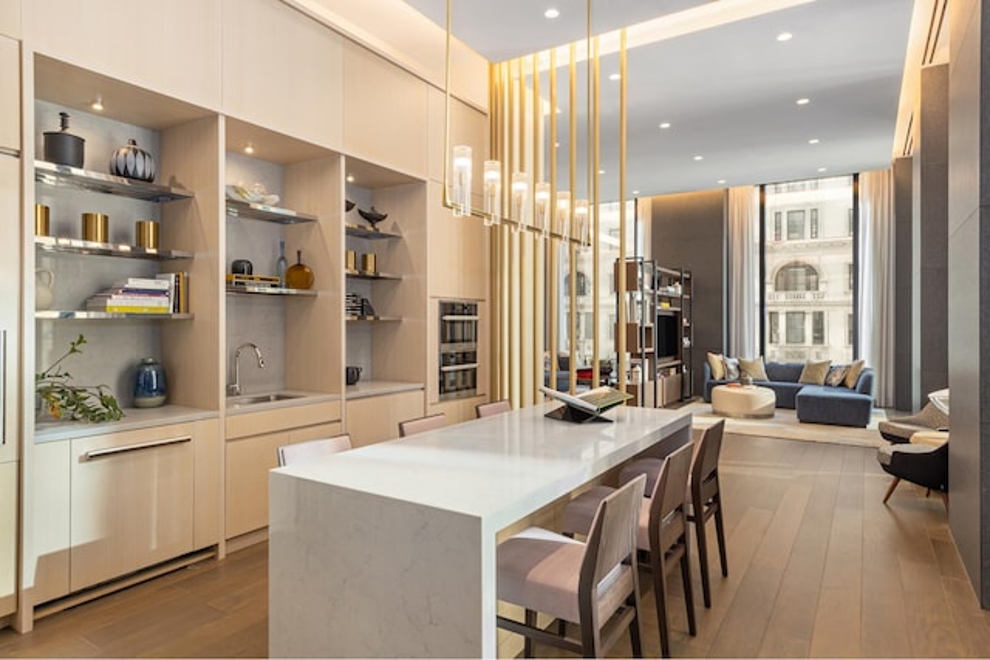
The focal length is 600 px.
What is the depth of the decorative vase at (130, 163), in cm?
323.2
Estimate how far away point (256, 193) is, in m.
3.77
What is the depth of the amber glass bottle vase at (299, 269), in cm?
418.0
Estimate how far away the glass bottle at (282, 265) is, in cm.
427.5
